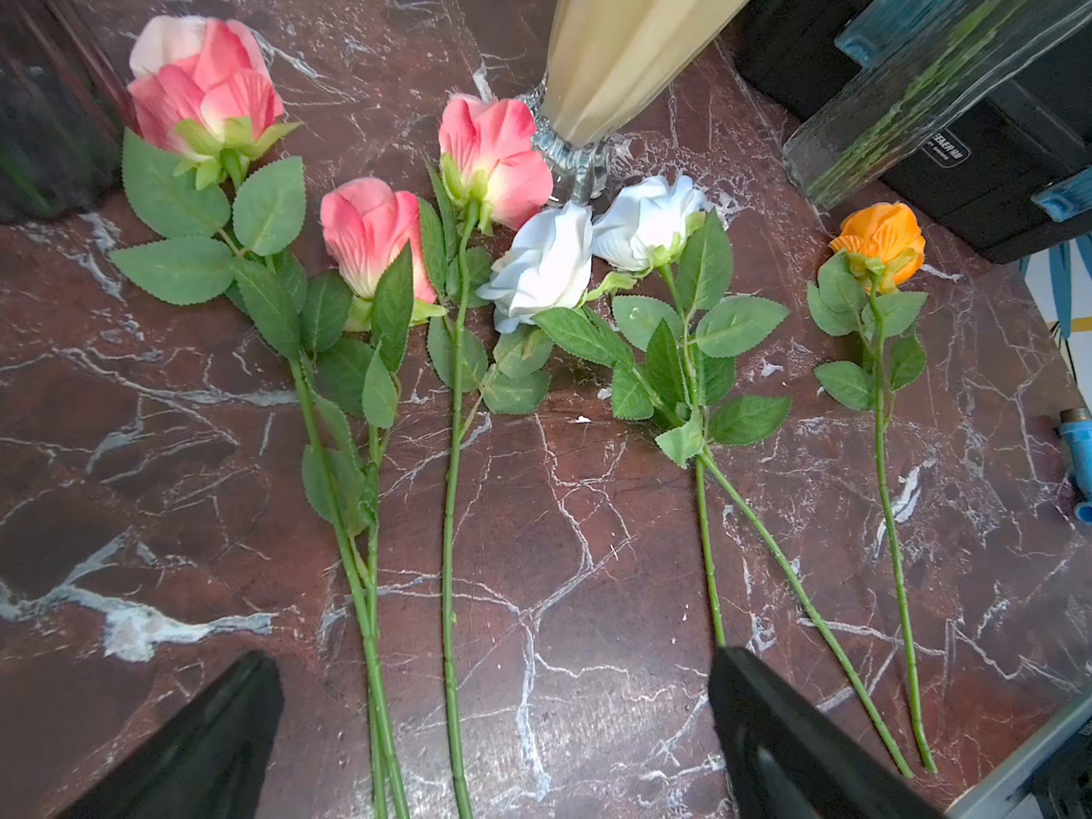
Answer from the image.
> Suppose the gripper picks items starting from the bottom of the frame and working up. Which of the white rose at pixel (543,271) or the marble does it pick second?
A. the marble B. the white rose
B.
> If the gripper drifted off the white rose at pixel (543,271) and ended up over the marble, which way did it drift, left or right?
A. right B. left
B.
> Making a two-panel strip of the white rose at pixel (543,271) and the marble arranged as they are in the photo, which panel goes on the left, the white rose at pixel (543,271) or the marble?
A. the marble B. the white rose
A.
